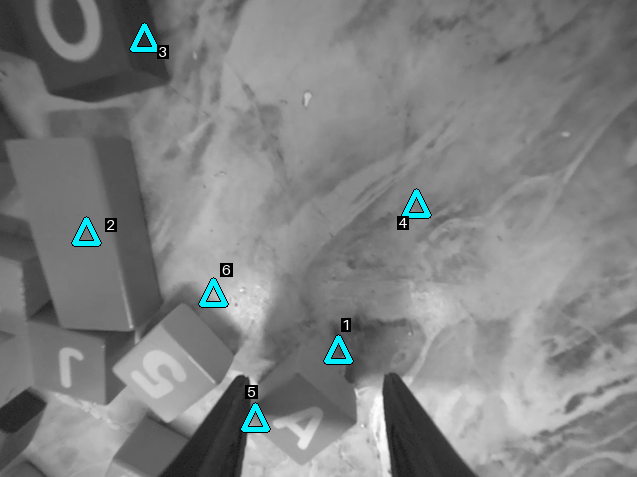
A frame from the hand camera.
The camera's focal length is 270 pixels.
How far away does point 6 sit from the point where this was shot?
10.2 cm.
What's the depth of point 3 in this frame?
7.4 cm.
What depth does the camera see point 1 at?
10.4 cm.
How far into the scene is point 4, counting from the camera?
8.7 cm.
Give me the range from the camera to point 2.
8.4 cm.
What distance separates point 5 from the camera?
9.7 cm.
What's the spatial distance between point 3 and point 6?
7.7 cm.
